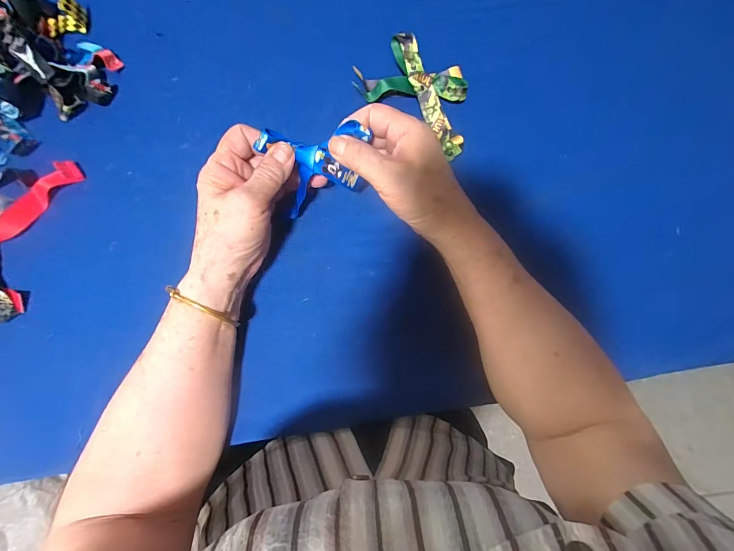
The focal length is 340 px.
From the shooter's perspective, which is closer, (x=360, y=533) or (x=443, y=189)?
(x=360, y=533)

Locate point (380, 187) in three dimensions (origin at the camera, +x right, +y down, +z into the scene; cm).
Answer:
(1.1, -6.9, 26.9)

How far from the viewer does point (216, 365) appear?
293 mm

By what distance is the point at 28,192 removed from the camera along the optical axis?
33.3cm

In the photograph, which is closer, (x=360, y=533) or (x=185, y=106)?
(x=360, y=533)

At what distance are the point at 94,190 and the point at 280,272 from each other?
0.20 m

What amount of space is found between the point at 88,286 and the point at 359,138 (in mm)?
295

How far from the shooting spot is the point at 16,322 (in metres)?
0.33

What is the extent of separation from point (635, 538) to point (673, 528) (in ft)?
0.07

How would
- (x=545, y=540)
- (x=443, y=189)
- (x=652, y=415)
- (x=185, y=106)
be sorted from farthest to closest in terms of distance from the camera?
(x=652, y=415) → (x=185, y=106) → (x=443, y=189) → (x=545, y=540)

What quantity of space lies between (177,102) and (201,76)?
38 millimetres

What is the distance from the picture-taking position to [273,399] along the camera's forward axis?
33.2cm

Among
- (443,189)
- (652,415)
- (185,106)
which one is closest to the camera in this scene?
(443,189)

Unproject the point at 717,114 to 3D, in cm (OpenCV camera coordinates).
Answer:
(42.5, -19.5, 41.7)

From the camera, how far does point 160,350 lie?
271 millimetres

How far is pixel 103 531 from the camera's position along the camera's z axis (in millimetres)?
241

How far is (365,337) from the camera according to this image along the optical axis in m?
0.35

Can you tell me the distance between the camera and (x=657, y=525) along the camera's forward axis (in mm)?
193

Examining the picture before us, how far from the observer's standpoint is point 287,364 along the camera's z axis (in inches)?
13.28

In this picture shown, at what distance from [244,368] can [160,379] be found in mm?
77

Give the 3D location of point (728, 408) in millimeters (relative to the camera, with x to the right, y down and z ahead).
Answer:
(1215, 446, 1156)

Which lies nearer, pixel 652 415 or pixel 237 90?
pixel 237 90

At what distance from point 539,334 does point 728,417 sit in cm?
144.5
